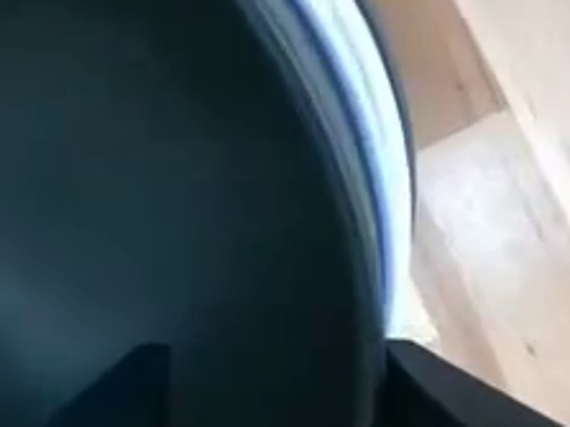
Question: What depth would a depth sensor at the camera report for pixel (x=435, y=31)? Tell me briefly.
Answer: Approximately 21.7 centimetres.

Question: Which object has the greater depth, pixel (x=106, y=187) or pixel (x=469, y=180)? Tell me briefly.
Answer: The more distant is pixel (x=469, y=180).

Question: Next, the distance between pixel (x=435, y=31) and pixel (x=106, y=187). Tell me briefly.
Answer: About 10.2 centimetres, straight-line.

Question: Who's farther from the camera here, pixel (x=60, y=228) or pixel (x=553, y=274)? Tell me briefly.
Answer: Pixel (x=553, y=274) is further.

